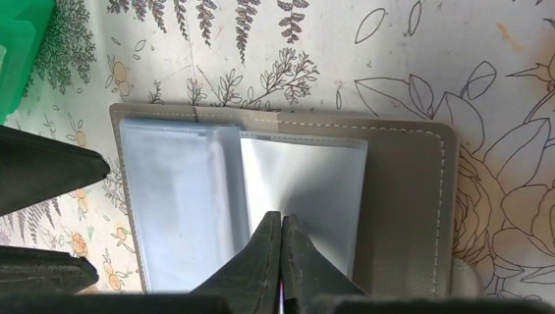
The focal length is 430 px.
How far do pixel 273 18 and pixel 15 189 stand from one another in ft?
0.435

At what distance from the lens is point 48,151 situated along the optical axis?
174mm

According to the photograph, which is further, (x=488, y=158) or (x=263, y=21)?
(x=263, y=21)

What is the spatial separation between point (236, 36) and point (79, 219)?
0.180 m

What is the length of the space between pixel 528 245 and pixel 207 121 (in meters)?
0.119

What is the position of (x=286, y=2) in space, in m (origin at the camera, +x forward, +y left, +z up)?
(0.139, -0.003, 0.050)

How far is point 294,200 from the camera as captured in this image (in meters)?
0.151

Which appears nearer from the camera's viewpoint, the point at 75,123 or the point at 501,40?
the point at 501,40

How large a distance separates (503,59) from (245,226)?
109 mm

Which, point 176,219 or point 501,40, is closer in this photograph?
point 501,40

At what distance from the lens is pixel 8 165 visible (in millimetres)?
174

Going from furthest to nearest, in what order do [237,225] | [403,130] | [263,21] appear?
1. [237,225]
2. [263,21]
3. [403,130]

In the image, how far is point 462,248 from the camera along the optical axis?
12.3cm

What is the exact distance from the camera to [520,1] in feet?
0.327

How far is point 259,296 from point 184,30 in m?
0.125

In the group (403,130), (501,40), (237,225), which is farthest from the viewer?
(237,225)

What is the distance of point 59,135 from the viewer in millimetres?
256

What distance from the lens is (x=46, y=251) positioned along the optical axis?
0.455ft

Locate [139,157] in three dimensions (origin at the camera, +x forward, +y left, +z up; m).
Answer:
(0.189, 0.061, 0.000)

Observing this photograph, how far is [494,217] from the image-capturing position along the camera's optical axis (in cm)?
11.5

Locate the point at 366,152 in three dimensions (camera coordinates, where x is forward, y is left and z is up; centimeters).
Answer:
(13.1, -2.8, 0.1)

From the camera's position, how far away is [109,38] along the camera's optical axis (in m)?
0.201
